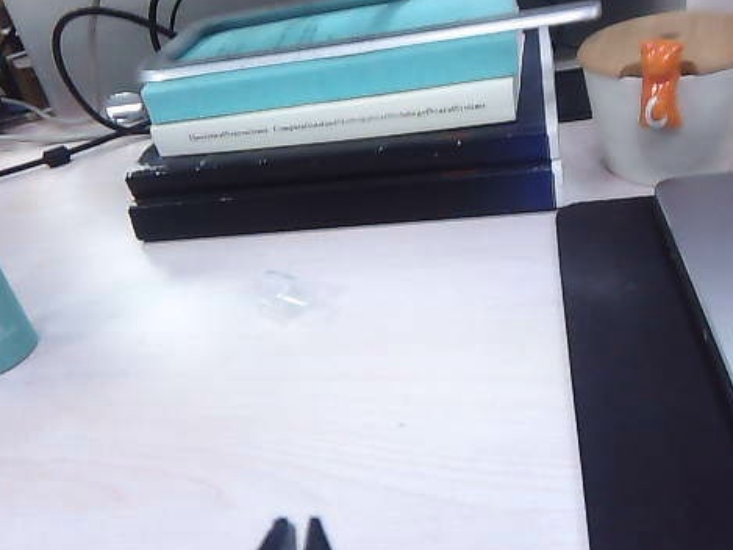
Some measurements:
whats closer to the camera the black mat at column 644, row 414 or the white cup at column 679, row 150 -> the black mat
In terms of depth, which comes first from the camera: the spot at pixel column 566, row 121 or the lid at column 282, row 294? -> the lid at column 282, row 294
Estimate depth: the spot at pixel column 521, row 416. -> 29.9 centimetres
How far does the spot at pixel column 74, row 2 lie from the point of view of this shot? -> 67.7 centimetres
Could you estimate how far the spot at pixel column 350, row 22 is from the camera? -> 51.3 centimetres
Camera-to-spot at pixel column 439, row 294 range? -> 38.2 centimetres
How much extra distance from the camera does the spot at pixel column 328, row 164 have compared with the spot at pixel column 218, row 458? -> 14.2 centimetres
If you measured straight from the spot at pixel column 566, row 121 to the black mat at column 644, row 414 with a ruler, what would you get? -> 31.3 centimetres
